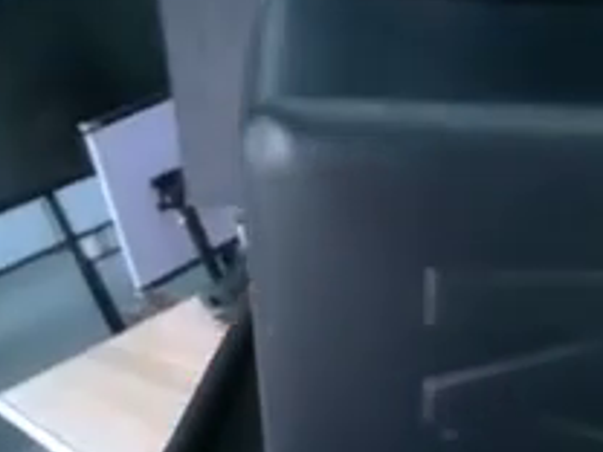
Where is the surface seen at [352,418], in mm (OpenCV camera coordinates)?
(3, 12, 56)

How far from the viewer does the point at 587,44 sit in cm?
5.3

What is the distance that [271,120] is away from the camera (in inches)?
1.98

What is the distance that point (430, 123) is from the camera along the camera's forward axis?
0.049 m

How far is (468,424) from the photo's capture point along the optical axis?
5.5 centimetres

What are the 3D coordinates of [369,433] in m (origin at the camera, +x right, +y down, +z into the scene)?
(0.004, 0.013, 0.057)

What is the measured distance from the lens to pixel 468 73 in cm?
5.1

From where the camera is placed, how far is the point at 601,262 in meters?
0.050

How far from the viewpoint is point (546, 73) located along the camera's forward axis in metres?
0.051

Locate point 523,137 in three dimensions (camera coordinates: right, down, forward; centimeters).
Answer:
(1.1, -0.4, 4.8)

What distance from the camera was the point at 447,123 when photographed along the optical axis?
0.049 meters

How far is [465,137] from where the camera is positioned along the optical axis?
0.048 m
